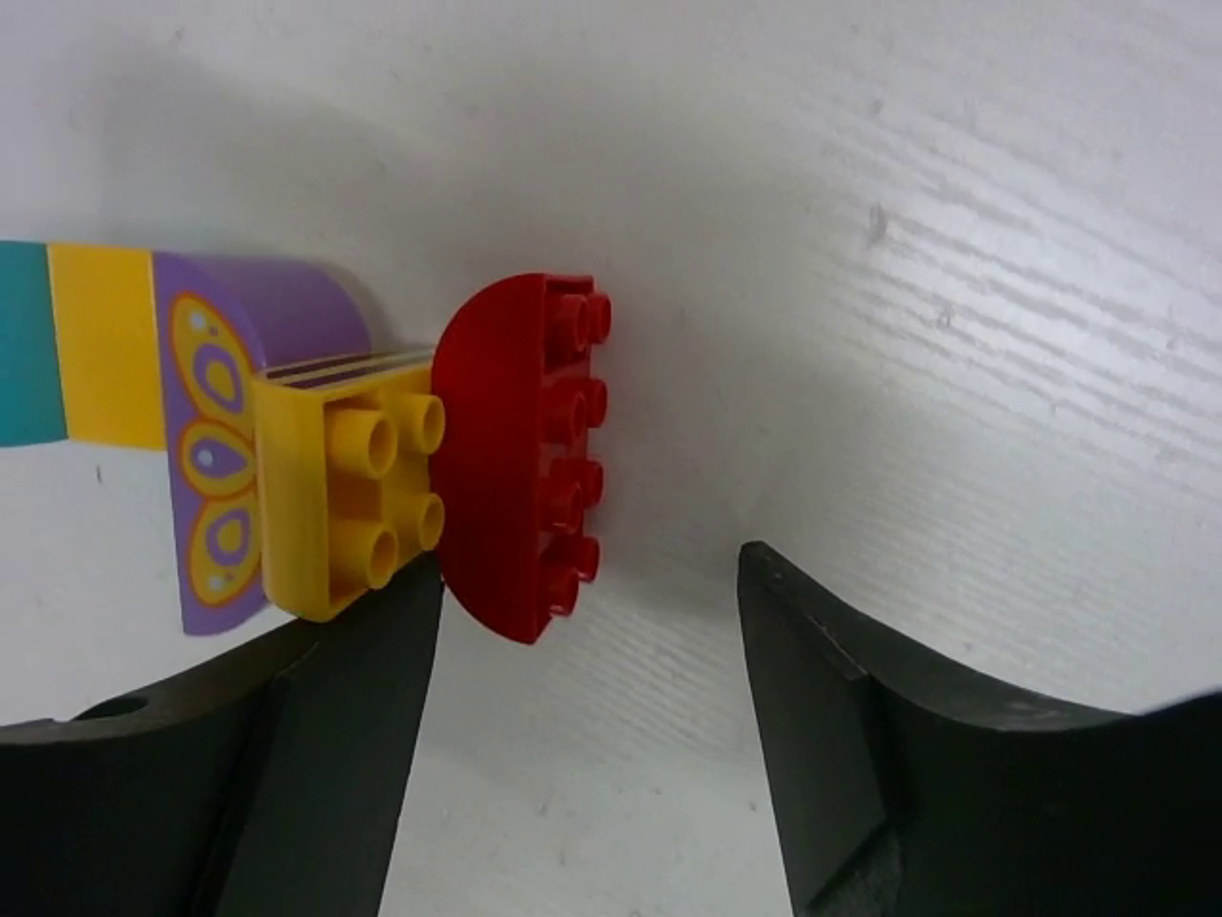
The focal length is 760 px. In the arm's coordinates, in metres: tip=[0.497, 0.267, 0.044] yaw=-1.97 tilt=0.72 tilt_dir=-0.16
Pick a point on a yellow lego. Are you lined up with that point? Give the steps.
Yellow lego: at (350, 430)
Going straight down, the gripper lands at: (588, 561)
Gap right in the picture ≈ -0.020 m
Gap up in the picture ≈ 0.033 m
Picture right, in the arm's axes = (cos(yaw), sin(yaw)) = (cos(-1.97), sin(-1.97)) = (-0.389, -0.921)
Picture up, in the arm's axes = (-sin(yaw), cos(yaw)) = (0.921, -0.389)
Move = gap right * picture right + gap up * picture up = -0.020 * (-0.389, -0.921) + 0.033 * (0.921, -0.389) = (0.038, 0.006) m
New position = tip + move = (0.497, 0.267) + (0.038, 0.006) = (0.535, 0.273) m
Distance to move = sqrt(0.038^2 + 0.006^2) = 0.038 m
Lined up (within 0.02 m)? 0.038 >= 0.02, so no
